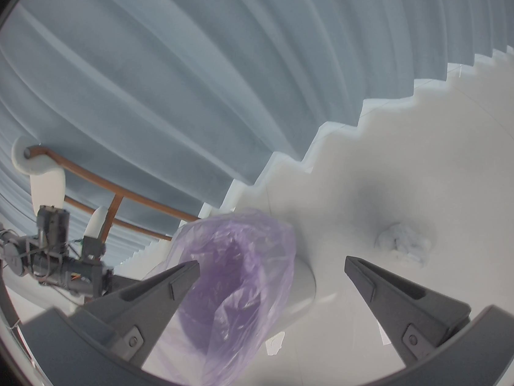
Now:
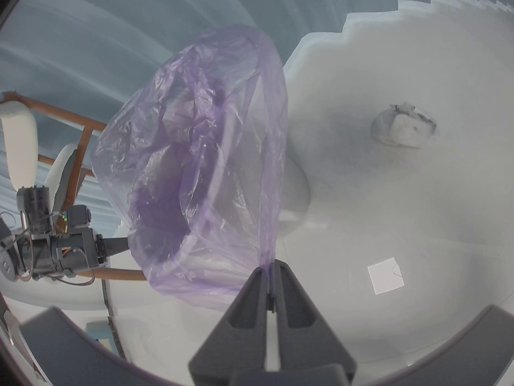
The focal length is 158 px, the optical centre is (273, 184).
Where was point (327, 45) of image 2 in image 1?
[343, 136]
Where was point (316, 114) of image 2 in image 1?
[327, 217]
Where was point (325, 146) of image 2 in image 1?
[333, 251]
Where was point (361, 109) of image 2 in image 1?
[367, 218]
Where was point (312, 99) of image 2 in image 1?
[325, 199]
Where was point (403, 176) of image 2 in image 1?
hidden
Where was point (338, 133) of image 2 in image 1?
[345, 240]
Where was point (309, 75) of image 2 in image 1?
[324, 171]
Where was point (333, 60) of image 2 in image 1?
[347, 156]
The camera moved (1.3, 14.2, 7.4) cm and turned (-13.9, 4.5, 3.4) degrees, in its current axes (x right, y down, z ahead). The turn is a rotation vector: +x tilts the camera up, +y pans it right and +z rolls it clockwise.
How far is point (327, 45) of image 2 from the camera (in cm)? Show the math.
In image 1: (343, 136)
Lens distortion: too large to triangulate
Depth by eye ≈ 37.6 cm
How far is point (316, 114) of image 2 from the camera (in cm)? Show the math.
In image 1: (327, 217)
Lens distortion: too large to triangulate
Depth by eye ≈ 34.6 cm
